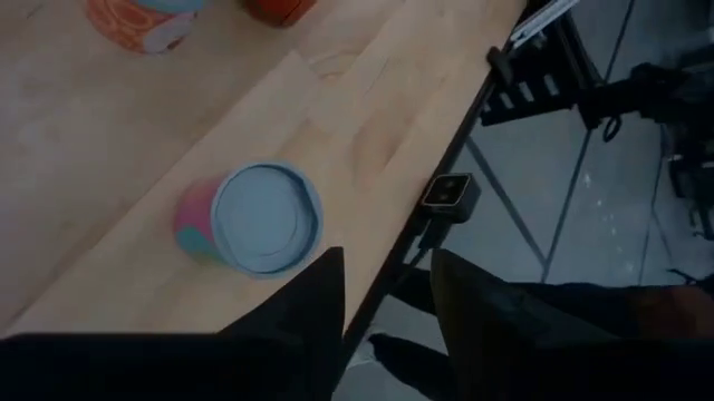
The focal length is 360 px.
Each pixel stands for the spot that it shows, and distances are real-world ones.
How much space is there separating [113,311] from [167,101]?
13.7cm

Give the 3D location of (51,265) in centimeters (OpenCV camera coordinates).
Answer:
(-17.2, 3.5, 19.9)

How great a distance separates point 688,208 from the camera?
5.059 m

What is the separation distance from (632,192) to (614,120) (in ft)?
12.107

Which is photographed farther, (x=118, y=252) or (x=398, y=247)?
(x=398, y=247)

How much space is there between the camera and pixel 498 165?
2.071 metres

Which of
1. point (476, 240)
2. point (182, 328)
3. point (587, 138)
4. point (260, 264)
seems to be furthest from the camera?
point (587, 138)

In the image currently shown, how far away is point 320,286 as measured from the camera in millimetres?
77

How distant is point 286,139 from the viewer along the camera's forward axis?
0.295 m

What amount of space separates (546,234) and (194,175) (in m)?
2.556

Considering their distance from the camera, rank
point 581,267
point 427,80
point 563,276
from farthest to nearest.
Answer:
1. point 581,267
2. point 563,276
3. point 427,80

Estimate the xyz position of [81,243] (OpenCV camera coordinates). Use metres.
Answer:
(-0.161, 0.023, 0.208)

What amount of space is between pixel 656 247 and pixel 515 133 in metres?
3.158

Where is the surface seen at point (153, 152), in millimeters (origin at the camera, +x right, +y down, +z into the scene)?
(-134, -34, 234)

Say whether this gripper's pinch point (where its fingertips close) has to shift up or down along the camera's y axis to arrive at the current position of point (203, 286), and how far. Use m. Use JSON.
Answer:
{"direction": "down", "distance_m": 0.039}

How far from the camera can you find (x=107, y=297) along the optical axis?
214 millimetres

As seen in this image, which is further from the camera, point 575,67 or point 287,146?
point 575,67

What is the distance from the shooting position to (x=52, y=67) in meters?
0.204

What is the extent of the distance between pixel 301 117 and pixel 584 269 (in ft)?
10.151

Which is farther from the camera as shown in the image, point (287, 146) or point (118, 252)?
point (287, 146)

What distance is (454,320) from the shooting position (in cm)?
8.7

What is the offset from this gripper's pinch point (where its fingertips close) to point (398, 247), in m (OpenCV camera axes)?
(0.030, 0.025, 0.256)

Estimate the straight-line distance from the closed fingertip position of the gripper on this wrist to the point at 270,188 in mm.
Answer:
110

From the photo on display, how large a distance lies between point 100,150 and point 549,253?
2.659 metres

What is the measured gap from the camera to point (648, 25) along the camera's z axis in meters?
4.228

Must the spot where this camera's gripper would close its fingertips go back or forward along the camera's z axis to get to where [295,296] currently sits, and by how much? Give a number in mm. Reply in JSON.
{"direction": "back", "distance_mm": 37}

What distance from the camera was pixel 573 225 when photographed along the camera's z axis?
2686 mm
